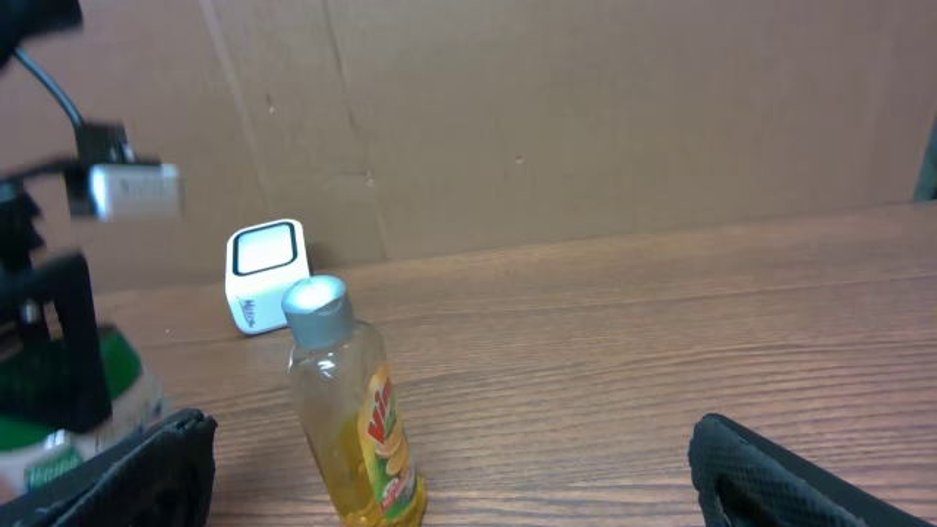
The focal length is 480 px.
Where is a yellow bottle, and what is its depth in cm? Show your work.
Location: (340, 372)
Endpoints: (300, 421), (394, 393)
Size in the image = √((394 - 300)² + (421 - 393)²) = 98 px
Actual size ≈ 4.9 cm
Depth = focal length · actual size / size in the image = 480 · 4.9 / 98 = 24.0 cm
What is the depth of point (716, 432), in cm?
8.6
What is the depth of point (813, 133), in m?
0.554
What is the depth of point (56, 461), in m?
0.205
